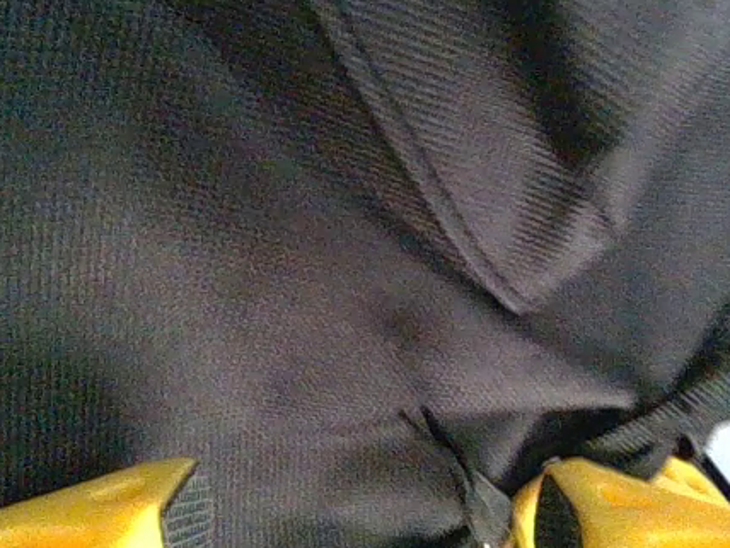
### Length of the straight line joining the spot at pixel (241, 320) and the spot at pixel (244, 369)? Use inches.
0.3 in

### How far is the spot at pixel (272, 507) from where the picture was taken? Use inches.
4.2 in

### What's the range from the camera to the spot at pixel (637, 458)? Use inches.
5.2 in

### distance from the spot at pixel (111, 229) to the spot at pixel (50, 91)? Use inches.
0.7 in

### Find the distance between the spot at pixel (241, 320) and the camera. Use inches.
3.6 in

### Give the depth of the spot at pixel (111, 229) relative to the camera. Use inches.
3.1 in

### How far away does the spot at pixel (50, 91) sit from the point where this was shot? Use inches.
2.8 in

